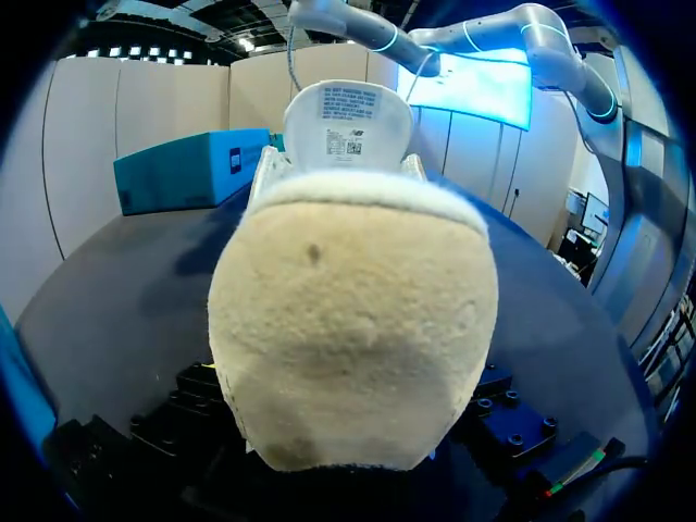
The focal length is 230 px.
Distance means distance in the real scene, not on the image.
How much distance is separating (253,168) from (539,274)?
2.135 feet

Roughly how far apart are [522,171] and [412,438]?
2678 millimetres

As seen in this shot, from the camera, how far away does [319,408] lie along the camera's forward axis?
0.139 ft

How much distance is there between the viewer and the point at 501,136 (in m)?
1.201

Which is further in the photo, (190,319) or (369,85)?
(190,319)

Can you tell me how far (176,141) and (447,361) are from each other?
1.524ft

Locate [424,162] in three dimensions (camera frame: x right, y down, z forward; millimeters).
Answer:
(744, -978, 1926)

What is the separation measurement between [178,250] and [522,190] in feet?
8.956

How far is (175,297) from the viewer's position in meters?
0.168

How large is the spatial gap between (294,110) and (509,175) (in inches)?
100.55

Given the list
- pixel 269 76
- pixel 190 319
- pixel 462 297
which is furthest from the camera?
pixel 269 76

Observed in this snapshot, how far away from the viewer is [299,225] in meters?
0.041

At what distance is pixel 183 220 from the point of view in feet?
1.038

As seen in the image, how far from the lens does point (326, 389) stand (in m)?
0.042

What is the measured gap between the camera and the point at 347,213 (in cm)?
4.2

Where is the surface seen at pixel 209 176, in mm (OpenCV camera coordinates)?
(-239, -157, 330)

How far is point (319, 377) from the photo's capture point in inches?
1.65

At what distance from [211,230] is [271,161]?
24.6 cm

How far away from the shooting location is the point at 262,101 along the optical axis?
6.288 feet

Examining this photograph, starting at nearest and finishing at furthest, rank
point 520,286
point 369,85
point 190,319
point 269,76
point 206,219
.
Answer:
point 369,85, point 190,319, point 520,286, point 206,219, point 269,76

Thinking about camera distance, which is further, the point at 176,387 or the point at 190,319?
the point at 190,319

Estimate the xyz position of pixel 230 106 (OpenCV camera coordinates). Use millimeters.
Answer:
(-1368, -1893, 1972)

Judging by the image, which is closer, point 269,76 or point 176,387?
point 176,387
